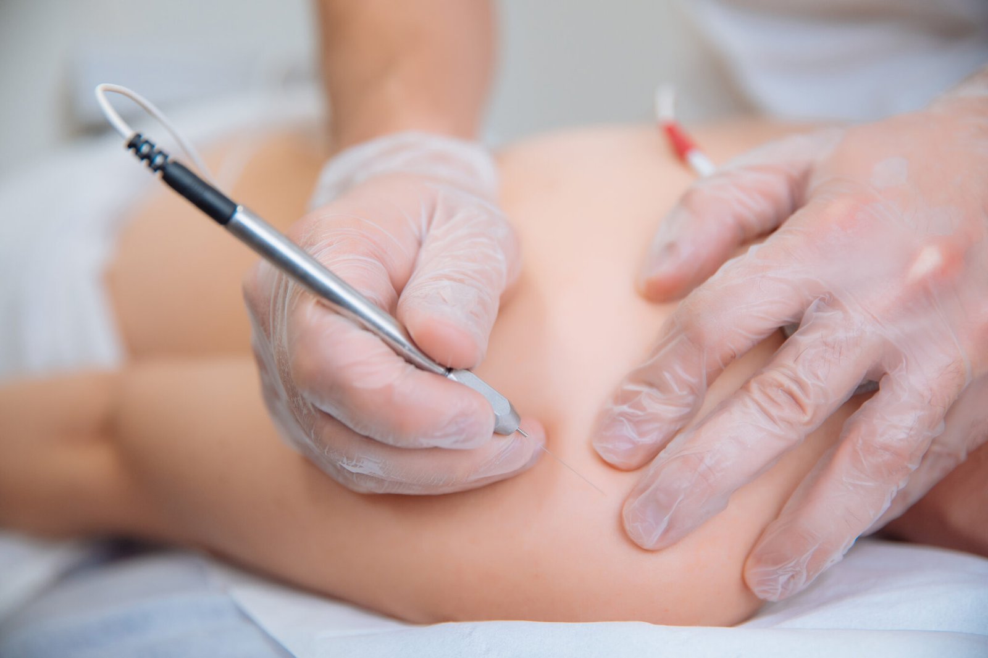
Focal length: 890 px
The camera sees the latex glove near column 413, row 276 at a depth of twenty-six centimetres.
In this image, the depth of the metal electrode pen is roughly twenty-two centimetres.
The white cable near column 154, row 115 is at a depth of twenty-eight centimetres.
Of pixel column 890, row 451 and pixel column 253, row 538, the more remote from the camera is pixel column 253, row 538.
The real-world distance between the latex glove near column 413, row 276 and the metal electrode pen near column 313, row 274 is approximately four centimetres.
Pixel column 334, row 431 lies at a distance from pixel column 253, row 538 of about eight centimetres.
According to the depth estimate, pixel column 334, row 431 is twenty-five centimetres from the camera.
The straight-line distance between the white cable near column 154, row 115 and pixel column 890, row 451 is twenty-four centimetres.
